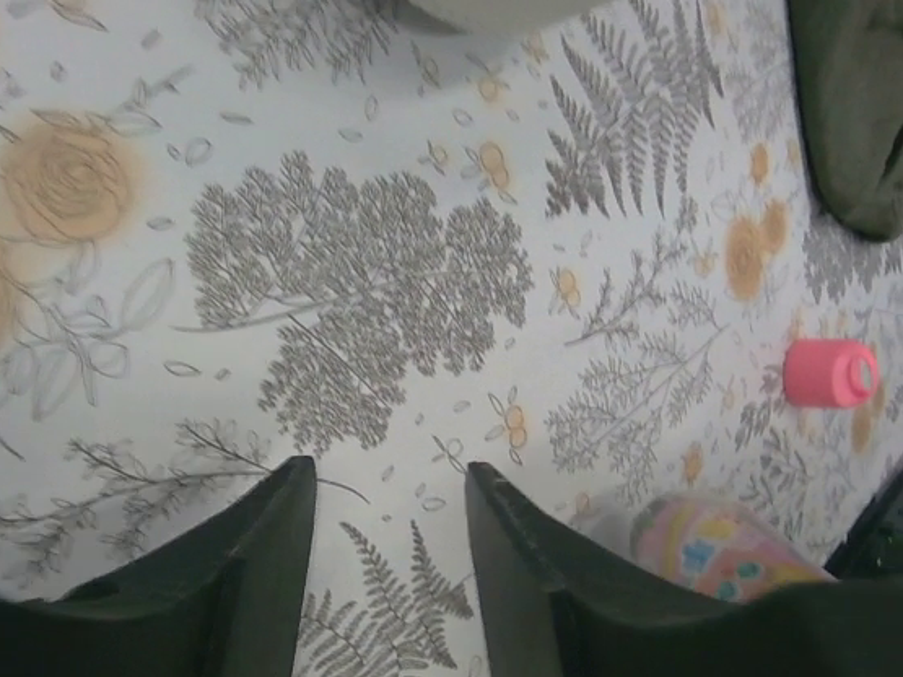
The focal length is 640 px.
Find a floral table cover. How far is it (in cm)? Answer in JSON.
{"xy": [207, 240], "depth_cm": 16.9}
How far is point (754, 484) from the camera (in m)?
0.369
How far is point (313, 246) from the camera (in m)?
0.188
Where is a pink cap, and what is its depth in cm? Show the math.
Pixel: (828, 373)
Edge pixels: (832, 340), (832, 407)
Size in the image = 407 - 340 = 67 px
True size ≈ 3.9 cm
Depth = focal length * true size / size in the image = 640 * 3.9 / 67 = 37.3 cm
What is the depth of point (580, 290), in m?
0.263
